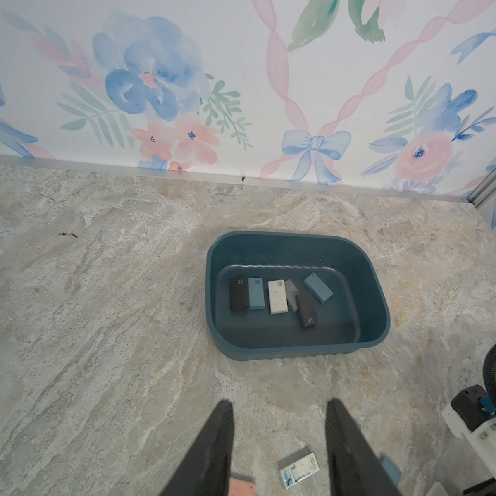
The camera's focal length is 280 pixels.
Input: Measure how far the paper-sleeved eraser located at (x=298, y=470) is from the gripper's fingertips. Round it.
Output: approx 27 centimeters
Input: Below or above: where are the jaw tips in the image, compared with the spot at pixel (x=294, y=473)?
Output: The jaw tips appear above the spot at pixel (x=294, y=473) in the image.
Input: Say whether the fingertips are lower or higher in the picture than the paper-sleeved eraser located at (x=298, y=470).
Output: The fingertips are higher in the picture.
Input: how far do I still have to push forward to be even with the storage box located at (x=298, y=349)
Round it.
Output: The storage box located at (x=298, y=349) is 17 centimeters ahead.
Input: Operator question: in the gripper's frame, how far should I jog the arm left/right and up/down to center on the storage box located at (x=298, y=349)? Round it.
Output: In the gripper's frame, pointing the fingers straight at the storage box located at (x=298, y=349) calls for a shift of 2 centimeters right and 15 centimeters down.
